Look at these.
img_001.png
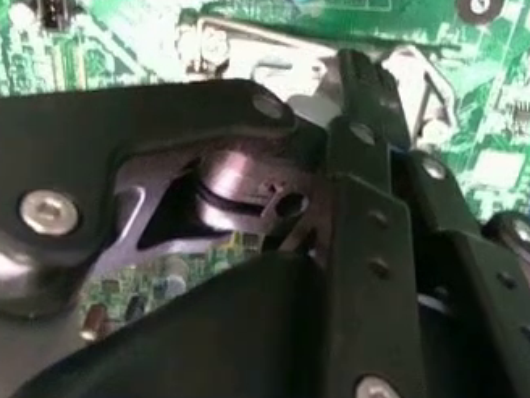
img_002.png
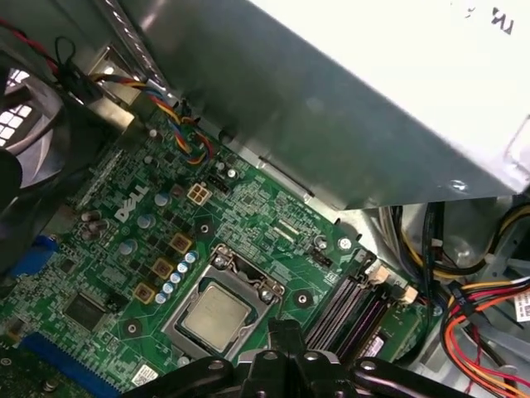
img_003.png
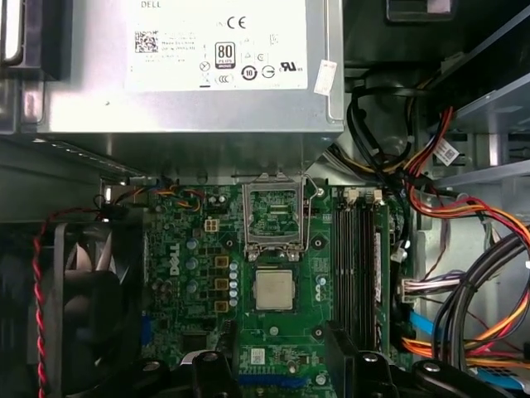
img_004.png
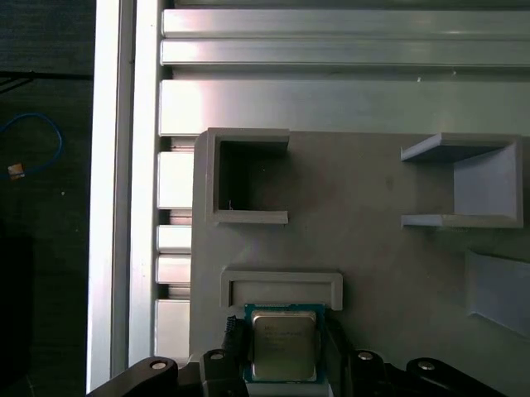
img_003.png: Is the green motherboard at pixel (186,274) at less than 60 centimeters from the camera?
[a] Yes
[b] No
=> a
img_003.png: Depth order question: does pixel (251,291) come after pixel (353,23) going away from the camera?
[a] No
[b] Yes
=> b
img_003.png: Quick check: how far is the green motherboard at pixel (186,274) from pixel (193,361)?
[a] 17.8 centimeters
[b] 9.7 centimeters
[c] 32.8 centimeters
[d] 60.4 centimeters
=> a
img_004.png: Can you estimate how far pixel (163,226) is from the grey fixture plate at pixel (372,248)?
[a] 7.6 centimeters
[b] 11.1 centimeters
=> b
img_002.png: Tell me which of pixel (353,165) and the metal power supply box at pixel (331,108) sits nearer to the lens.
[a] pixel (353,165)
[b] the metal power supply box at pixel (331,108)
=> b
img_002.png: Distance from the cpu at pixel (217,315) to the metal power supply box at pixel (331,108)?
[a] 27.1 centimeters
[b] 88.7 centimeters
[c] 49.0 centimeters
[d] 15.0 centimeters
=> d
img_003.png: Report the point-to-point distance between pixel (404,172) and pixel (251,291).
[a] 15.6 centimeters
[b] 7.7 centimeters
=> a
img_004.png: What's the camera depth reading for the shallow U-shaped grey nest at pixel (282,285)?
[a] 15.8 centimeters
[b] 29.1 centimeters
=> a
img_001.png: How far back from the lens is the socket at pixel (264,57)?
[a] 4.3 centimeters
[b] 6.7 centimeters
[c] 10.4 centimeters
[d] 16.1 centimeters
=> d
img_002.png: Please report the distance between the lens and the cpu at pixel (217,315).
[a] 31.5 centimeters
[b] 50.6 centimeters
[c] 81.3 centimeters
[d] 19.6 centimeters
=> d
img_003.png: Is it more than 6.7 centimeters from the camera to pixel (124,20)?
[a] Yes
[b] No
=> a
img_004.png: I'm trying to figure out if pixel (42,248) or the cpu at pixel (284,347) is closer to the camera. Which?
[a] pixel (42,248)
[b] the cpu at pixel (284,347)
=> b
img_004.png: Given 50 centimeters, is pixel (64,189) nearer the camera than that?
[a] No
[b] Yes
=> a
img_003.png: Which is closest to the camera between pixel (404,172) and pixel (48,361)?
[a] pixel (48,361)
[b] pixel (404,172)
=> a
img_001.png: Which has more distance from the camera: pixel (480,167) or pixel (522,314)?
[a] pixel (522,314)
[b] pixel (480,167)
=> b
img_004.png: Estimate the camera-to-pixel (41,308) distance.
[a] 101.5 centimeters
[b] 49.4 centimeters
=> a
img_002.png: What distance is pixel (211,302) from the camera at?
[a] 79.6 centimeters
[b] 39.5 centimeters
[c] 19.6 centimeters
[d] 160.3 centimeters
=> c
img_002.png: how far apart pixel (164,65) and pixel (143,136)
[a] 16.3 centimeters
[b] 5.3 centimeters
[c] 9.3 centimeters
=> b
